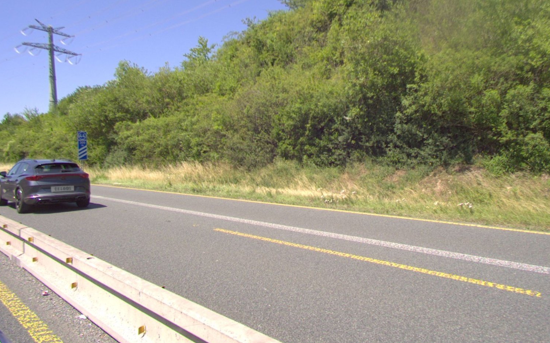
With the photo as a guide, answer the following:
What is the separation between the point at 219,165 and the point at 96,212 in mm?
9587

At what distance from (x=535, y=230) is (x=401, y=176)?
5.63 m

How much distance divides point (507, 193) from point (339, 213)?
15.1 ft

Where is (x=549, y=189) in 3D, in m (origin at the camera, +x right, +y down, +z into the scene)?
(7.15, 0.47, 9.41)

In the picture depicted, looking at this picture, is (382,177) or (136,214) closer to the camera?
(136,214)

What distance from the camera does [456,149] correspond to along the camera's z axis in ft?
39.4

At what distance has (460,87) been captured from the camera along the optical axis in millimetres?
11516

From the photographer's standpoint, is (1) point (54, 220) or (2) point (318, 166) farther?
(2) point (318, 166)

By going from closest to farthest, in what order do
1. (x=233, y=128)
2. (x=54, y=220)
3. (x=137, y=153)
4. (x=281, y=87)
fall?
1. (x=54, y=220)
2. (x=281, y=87)
3. (x=233, y=128)
4. (x=137, y=153)

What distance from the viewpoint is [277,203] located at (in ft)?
39.4

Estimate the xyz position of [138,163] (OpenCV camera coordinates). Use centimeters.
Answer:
(-941, -54, 2568)

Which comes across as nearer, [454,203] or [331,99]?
[454,203]

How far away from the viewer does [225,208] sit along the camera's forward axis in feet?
36.3

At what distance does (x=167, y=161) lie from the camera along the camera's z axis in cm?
2323

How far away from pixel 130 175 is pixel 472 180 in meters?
20.8

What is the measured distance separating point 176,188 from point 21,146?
1821 inches

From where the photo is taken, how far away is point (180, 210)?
36.0ft

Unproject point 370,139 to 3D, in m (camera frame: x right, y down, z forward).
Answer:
(3.56, -1.15, 13.60)

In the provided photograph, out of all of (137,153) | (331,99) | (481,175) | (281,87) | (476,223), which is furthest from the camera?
(137,153)

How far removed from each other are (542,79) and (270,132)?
10.6 meters

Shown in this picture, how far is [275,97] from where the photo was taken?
17525 millimetres

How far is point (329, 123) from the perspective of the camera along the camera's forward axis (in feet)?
48.8

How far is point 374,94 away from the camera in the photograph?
41.5 ft
